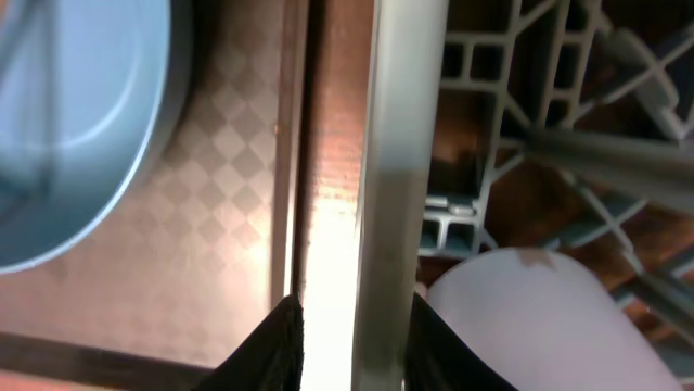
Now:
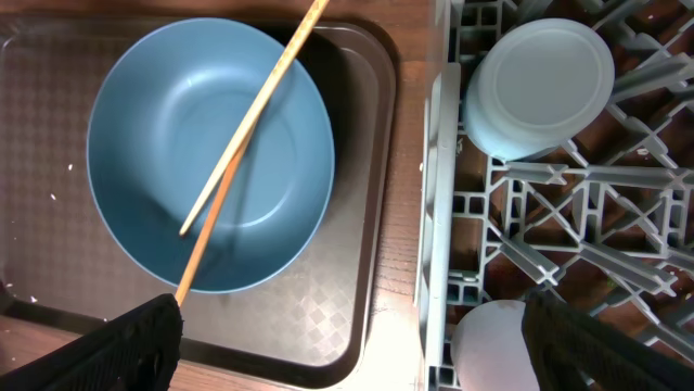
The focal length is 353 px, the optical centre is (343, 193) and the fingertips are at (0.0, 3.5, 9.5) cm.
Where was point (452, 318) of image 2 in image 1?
[421, 274]
